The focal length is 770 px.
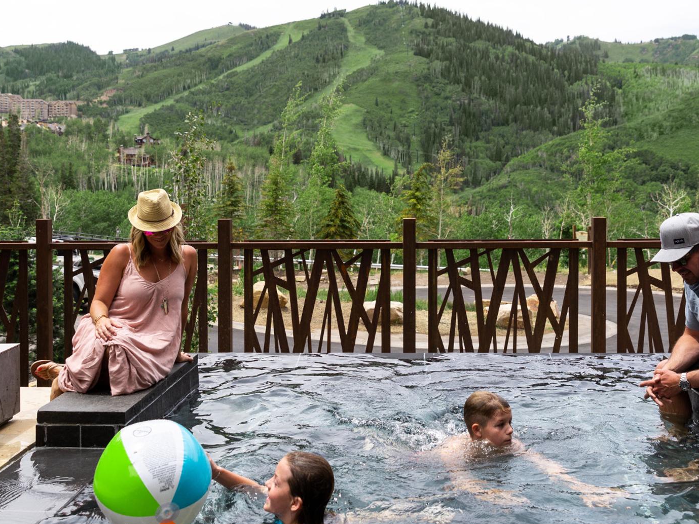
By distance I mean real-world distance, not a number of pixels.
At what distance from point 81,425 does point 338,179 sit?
4706cm

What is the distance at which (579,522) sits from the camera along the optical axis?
9.86 feet

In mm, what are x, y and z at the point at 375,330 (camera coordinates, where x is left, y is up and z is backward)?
(-240, -613, -6908)

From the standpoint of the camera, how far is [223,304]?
6674 mm

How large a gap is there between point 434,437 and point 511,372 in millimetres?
1399

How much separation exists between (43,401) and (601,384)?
355 centimetres

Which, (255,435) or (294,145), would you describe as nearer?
(255,435)

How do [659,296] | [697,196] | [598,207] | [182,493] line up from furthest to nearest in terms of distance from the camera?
[697,196] > [598,207] > [659,296] > [182,493]

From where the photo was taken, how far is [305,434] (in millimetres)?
4310

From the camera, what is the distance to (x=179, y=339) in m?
4.92

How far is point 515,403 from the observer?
4.70 m

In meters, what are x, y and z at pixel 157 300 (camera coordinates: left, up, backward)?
(1.12, -0.22, -4.69)

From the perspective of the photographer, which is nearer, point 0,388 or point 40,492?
point 40,492

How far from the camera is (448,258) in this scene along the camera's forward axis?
21.4 feet

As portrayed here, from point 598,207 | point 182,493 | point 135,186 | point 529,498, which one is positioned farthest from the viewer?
point 135,186

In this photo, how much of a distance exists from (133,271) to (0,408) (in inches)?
39.1

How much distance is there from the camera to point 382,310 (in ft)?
22.3

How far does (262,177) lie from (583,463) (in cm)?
6775

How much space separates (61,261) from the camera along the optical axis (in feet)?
56.4

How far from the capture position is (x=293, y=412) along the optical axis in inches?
185

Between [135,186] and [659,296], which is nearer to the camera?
[659,296]

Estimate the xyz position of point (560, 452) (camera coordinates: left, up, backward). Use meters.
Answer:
(-1.09, -0.98, -3.88)

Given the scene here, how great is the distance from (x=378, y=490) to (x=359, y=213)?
131ft
